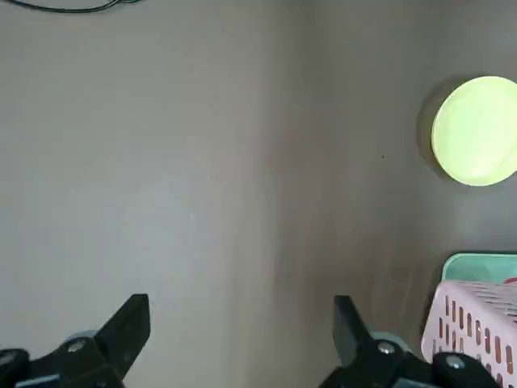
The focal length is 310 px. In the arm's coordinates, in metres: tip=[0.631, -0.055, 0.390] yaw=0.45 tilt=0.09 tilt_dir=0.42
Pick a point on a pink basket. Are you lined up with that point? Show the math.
Pink basket: pixel (472, 314)
Going straight down, the gripper lands at: (239, 198)
Error right in the picture ≈ 0.297 m
Error up in the picture ≈ -0.131 m
Picture right, in the arm's axes = (cos(yaw), sin(yaw)) = (cos(0.45), sin(0.45)) = (0.900, 0.435)
Picture up, in the arm's axes = (-sin(yaw), cos(yaw)) = (-0.435, 0.900)
Move = error right · picture right + error up · picture up = 0.297 · (0.900, 0.435) + (-0.131) · (-0.435, 0.900) = (0.324, 0.011) m
Target = tip + move = (0.631, -0.055) + (0.324, 0.011) = (0.955, -0.044) m
Distance to move = √(0.324² + 0.011²) = 0.324 m
Lined up (within 0.02 m)? 0.324 ≥ 0.02, so no
